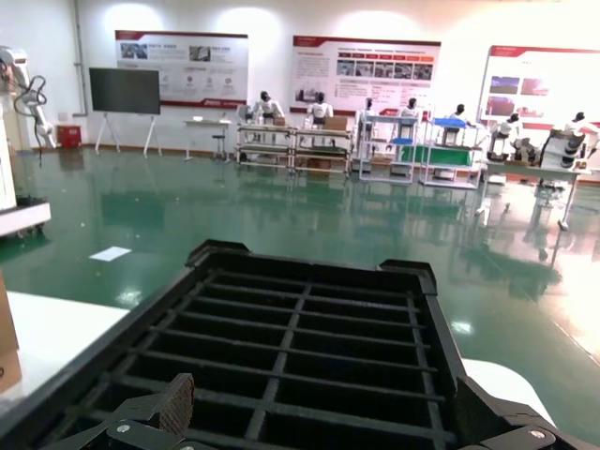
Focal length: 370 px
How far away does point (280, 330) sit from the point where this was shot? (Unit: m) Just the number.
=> 0.42
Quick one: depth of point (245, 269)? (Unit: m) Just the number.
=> 0.55
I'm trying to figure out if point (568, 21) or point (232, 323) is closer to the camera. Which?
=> point (232, 323)
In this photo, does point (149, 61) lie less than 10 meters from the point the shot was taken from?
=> Yes
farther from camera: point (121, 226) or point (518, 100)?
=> point (518, 100)
